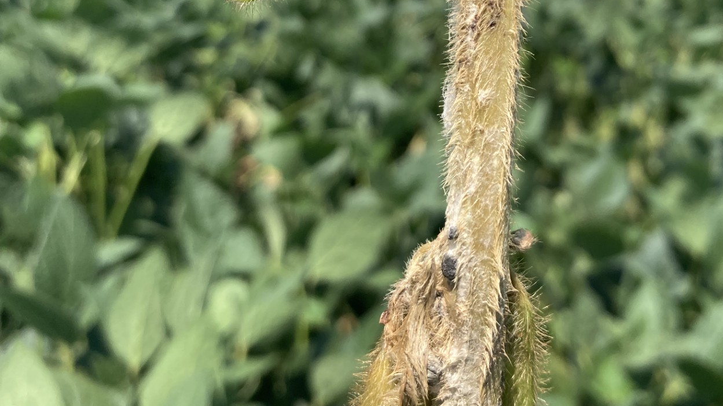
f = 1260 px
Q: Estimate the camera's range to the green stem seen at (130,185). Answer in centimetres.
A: 50.7
